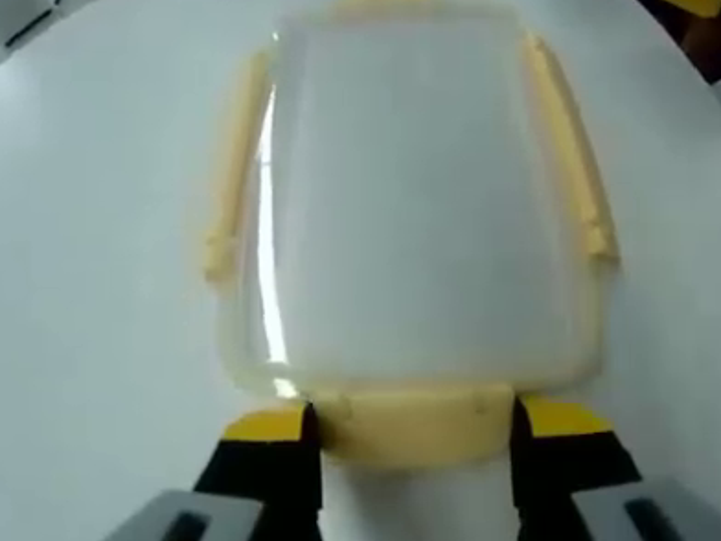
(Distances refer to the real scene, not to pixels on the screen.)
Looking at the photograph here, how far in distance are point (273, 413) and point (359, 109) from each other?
0.440 feet

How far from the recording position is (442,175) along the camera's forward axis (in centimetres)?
15.3

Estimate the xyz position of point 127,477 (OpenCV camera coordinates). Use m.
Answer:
(-0.106, 0.094, 0.132)

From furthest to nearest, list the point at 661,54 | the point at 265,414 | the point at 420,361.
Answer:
the point at 661,54
the point at 420,361
the point at 265,414

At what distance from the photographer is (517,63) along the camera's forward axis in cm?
16.8

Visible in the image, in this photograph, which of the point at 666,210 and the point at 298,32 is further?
the point at 298,32

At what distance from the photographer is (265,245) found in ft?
0.51

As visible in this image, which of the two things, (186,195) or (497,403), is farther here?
(186,195)

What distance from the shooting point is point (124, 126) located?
195mm

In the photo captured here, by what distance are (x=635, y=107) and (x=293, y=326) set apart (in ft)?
0.65

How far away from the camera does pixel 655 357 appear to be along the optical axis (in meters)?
0.12

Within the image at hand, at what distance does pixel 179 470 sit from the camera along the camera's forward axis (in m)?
0.13

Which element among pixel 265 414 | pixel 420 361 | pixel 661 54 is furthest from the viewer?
pixel 661 54

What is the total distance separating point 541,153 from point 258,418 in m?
0.15

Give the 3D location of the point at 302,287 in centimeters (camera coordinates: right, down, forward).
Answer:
(-2.2, 0.7, 14.6)

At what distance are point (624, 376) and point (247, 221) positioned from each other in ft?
0.54

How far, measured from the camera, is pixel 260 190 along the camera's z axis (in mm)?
162

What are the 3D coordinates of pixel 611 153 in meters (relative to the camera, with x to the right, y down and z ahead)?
(0.115, -0.052, 0.146)

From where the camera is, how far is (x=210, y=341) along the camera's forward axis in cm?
14.5

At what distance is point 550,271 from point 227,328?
0.414ft

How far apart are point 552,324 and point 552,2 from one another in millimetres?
207

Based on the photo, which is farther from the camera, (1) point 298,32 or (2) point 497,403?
(1) point 298,32

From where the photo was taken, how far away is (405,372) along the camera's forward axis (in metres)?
0.13
